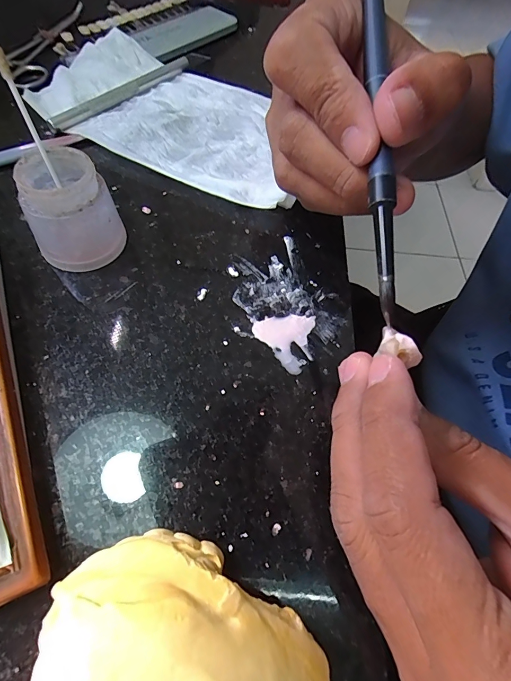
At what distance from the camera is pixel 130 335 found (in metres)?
0.15

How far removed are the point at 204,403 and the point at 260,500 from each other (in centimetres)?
4.0

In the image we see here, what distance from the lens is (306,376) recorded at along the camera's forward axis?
14.7cm

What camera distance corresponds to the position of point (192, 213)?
0.19m

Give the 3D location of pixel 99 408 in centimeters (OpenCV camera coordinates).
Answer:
(-5.9, 2.6, 13.2)

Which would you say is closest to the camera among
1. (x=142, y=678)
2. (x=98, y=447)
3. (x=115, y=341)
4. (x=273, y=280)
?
(x=142, y=678)

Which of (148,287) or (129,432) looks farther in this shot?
(148,287)

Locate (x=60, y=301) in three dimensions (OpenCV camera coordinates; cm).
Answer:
(-8.7, -1.7, 15.4)

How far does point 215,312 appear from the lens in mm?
159

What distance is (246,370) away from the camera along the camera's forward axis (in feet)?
0.48

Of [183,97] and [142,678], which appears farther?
[183,97]

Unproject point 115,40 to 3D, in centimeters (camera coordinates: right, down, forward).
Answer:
(-9.8, -20.9, 24.4)

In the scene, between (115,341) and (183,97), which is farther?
(183,97)

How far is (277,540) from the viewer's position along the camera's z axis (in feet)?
0.38

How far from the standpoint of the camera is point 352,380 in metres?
0.12

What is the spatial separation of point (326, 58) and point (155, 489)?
0.15 metres

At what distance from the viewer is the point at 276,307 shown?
0.538ft

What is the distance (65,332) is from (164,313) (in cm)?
4.2

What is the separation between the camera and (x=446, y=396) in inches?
10.86

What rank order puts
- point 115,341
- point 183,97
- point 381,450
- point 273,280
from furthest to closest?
point 183,97 → point 273,280 → point 115,341 → point 381,450

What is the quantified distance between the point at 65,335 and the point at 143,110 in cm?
16.6

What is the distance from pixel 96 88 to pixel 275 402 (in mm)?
240
